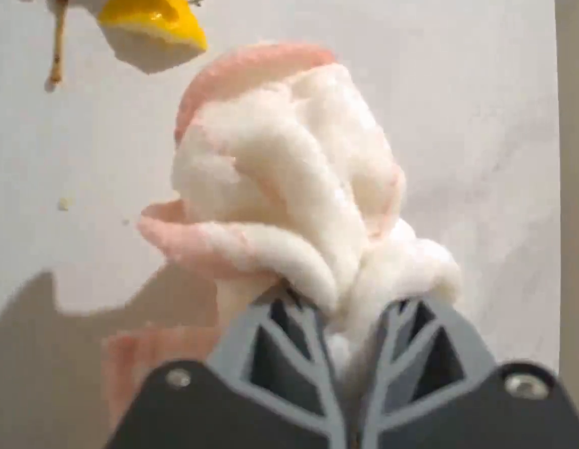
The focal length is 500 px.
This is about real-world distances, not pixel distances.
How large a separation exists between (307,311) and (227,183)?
0.100 feet

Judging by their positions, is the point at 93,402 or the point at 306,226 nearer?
the point at 306,226

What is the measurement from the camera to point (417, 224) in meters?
0.321

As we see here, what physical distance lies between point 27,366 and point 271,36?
15.8 cm

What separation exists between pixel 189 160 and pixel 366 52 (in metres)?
0.202

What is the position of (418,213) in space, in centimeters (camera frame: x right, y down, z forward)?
(8.5, -0.5, 32.4)

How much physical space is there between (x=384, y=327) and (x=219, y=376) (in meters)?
0.031

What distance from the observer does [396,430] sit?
0.228 feet

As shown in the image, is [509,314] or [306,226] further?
[509,314]

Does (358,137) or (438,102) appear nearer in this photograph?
(358,137)

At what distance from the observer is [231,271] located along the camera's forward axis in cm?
10.0

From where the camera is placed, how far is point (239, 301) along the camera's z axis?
0.107m

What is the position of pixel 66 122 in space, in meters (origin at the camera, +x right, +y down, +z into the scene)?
(-0.068, -0.030, 0.150)

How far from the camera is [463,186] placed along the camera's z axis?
383mm

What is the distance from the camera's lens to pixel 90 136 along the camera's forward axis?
0.511 feet

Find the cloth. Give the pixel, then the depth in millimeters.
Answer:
[295, 165], 99 millimeters

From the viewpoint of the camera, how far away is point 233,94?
11.6 cm

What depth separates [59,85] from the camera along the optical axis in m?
0.147
